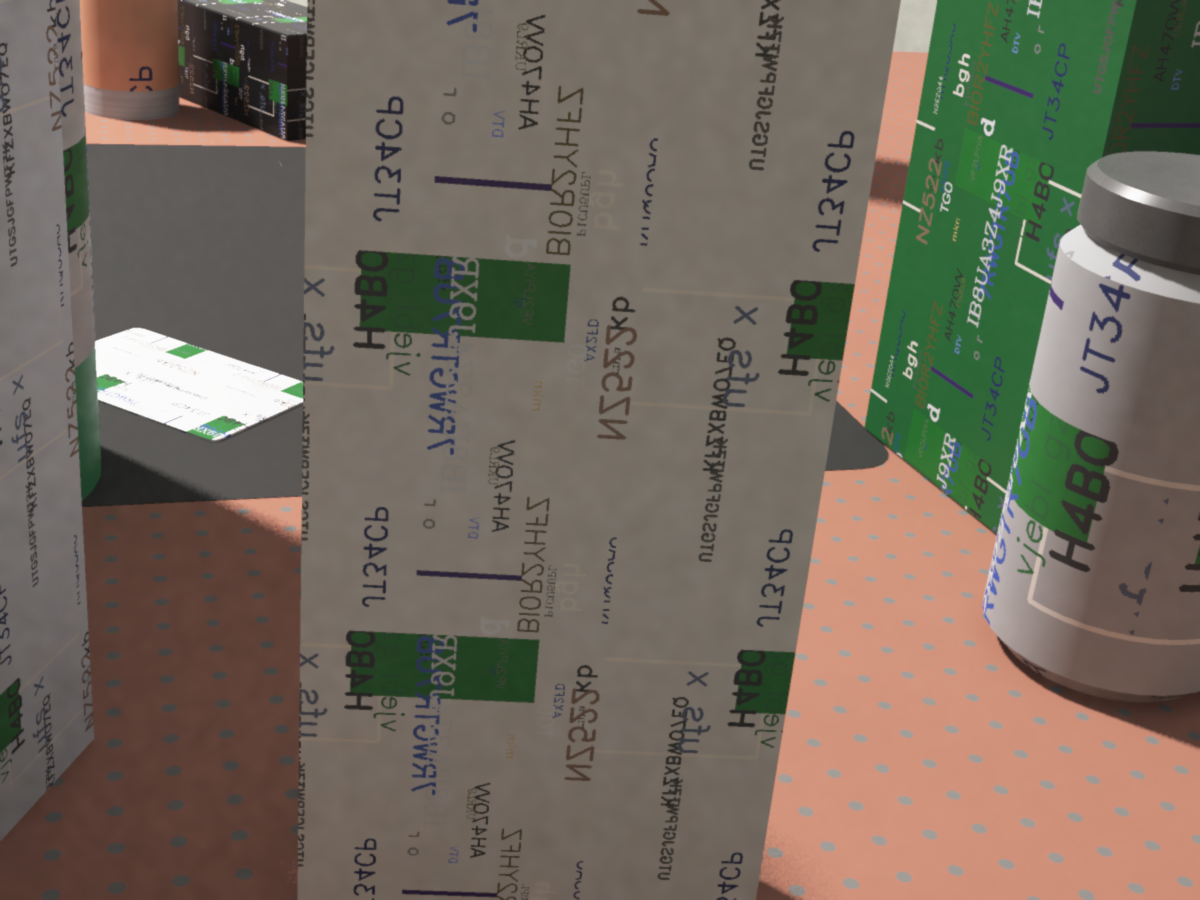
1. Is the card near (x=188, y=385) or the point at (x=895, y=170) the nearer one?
card near (x=188, y=385)
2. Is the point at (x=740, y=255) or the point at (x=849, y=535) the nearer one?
point at (x=740, y=255)
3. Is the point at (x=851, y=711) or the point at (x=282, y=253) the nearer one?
point at (x=851, y=711)
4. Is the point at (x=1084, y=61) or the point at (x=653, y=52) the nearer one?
point at (x=653, y=52)
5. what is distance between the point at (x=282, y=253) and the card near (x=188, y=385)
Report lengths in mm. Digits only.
147
